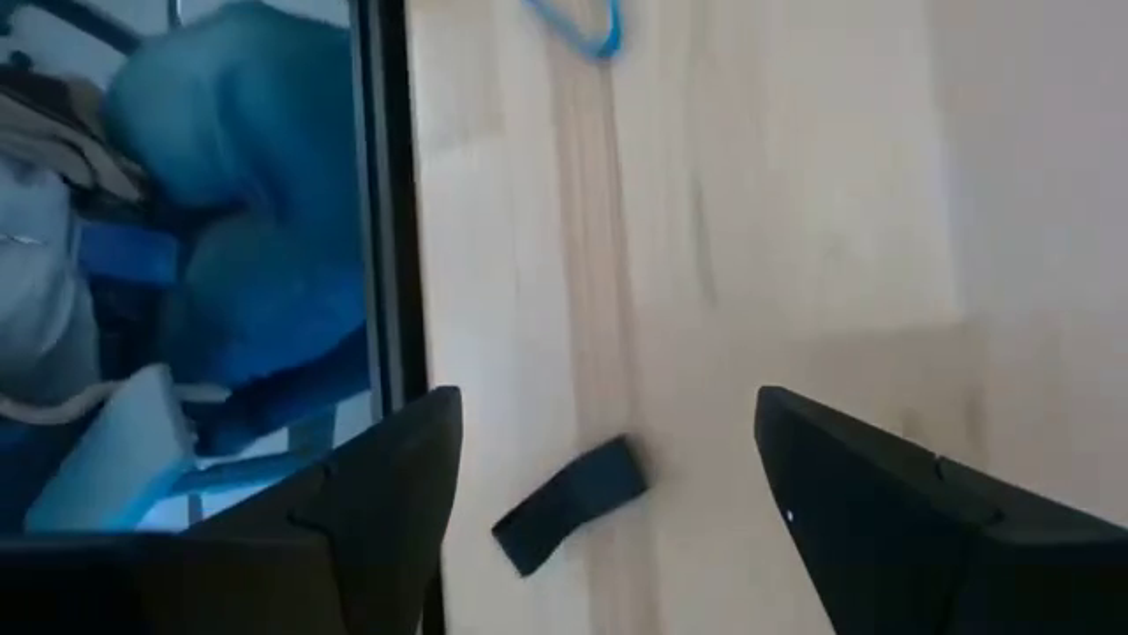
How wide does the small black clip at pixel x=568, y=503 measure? I'd say 1.9 cm.
